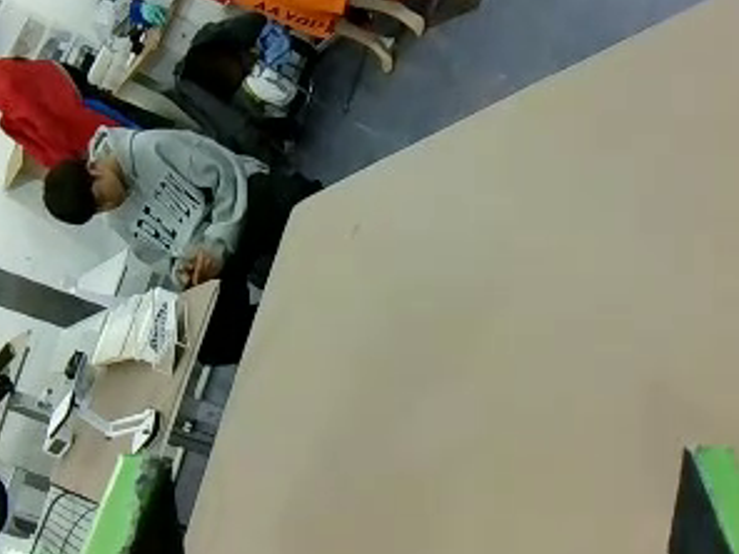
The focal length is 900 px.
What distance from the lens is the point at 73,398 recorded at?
2.60 m

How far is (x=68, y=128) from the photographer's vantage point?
3.77 m

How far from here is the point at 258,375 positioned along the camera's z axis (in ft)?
4.02

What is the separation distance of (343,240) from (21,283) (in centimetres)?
164.4

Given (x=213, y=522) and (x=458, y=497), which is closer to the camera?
(x=458, y=497)

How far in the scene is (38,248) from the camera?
15.676 ft

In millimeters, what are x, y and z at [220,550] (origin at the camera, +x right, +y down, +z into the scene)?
(-189, 349, 1106)

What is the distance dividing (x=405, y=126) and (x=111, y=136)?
1088mm

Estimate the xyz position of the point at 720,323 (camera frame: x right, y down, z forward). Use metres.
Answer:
(0.233, 0.033, 0.570)

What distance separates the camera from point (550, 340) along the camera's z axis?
0.72 metres

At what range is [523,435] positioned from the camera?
2.312 feet

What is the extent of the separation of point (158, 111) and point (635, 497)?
4.17m

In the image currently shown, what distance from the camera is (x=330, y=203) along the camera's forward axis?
4.130 feet

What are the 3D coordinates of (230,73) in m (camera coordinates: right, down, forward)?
(-0.662, -0.959, 4.176)

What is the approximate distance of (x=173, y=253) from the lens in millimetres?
3143

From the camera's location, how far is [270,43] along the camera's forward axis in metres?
4.23

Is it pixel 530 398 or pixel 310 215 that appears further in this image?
pixel 310 215

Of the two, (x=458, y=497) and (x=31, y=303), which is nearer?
(x=458, y=497)

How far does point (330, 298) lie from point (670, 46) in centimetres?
55.0

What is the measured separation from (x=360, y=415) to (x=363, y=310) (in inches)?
5.54

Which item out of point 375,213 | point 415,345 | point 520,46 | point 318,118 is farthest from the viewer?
point 318,118

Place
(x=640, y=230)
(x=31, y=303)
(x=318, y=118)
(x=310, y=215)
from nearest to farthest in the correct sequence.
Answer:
(x=640, y=230) < (x=310, y=215) < (x=31, y=303) < (x=318, y=118)

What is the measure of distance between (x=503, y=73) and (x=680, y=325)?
2.37 meters
